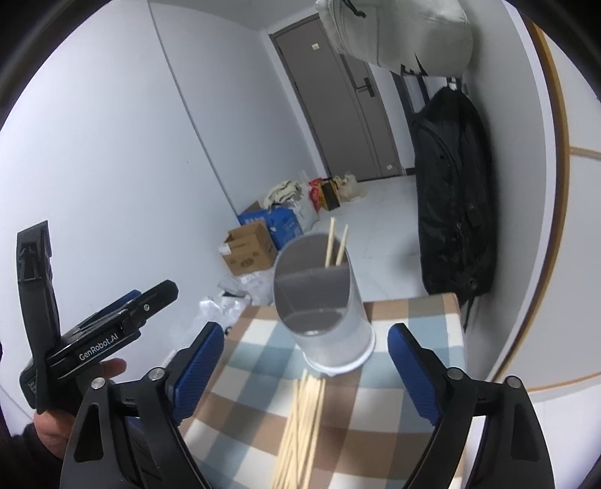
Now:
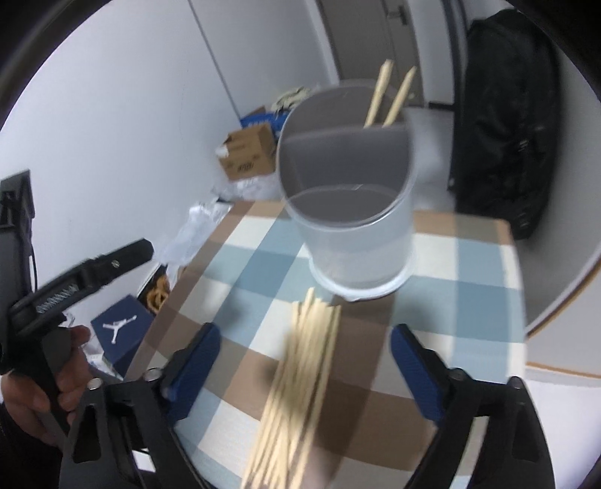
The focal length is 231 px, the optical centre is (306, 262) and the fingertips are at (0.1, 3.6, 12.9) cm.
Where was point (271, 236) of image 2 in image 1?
[275, 335]
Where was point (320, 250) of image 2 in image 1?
[307, 347]
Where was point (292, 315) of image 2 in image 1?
[294, 388]
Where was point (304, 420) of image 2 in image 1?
[306, 452]
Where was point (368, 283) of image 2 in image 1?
[342, 362]
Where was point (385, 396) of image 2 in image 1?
[359, 432]
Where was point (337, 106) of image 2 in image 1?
[307, 251]
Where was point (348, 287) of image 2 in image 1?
[329, 367]
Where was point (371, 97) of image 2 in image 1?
[326, 243]
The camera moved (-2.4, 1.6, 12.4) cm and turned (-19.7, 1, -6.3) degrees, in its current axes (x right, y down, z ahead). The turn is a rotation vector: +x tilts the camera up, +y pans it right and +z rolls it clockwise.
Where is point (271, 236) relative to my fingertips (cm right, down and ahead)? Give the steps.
In image 1: (275, 335)
Lens distortion: too large to triangulate
Estimated depth ≈ 32.2 cm
Right of the camera = (x - centre x) * depth / focal length = (271 - 306) * 32.2 / 231 = -4.9 cm
Down from the camera = (y - centre y) * depth / focal length = (236 - 262) * 32.2 / 231 = -3.6 cm
From the fingertips = (right, down, depth) - fingertips = (-4.9, -3.6, 32.2) - (0.1, 3.6, 12.9) = (-5.0, -7.2, 19.3) cm
If I closed now, would that point be between the fingertips? no
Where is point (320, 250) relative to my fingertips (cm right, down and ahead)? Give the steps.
In image 1: (307, 347)
Lens distortion: too large to triangulate
Estimated depth ≈ 18.6 cm
Right of the camera = (x - centre x) * depth / focal length = (320 - 306) * 18.6 / 231 = 1.1 cm
Down from the camera = (y - centre y) * depth / focal length = (250 - 262) * 18.6 / 231 = -1.0 cm
From the fingertips = (right, down, depth) - fingertips = (1.1, -1.0, 18.6) - (0.1, 3.6, 12.9) = (1.0, -4.6, 5.7) cm
If I closed now, would that point be between the fingertips? no
